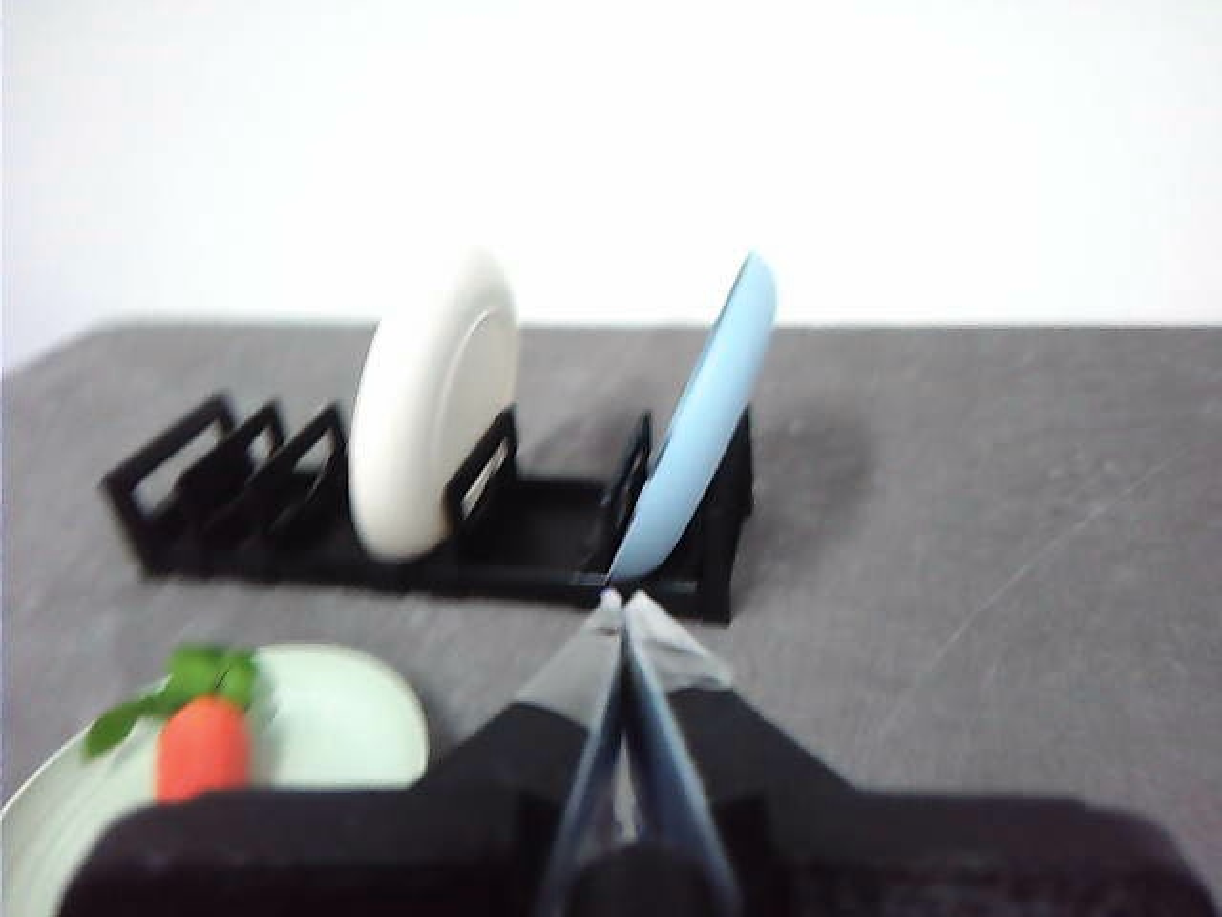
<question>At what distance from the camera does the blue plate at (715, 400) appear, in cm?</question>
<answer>39.9 cm.</answer>
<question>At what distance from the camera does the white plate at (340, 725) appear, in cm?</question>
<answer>44.2 cm.</answer>
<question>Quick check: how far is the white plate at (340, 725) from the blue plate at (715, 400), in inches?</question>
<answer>9.9 in.</answer>
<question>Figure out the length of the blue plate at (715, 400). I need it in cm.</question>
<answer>17.5 cm.</answer>
